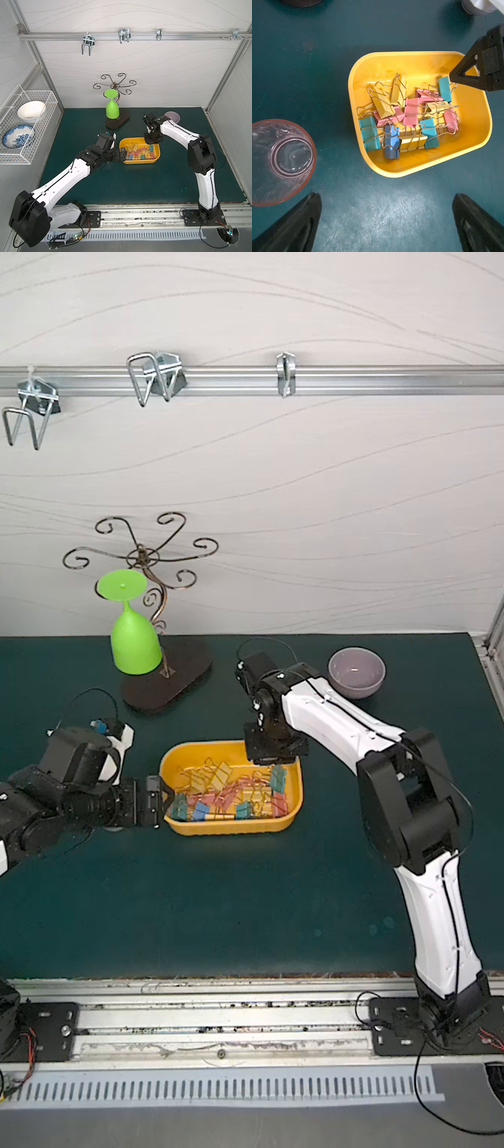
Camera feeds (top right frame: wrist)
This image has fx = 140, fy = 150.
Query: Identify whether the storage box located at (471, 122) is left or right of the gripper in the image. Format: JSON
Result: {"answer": "right"}
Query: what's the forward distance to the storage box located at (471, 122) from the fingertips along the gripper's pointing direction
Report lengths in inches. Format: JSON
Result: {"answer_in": 7.4}
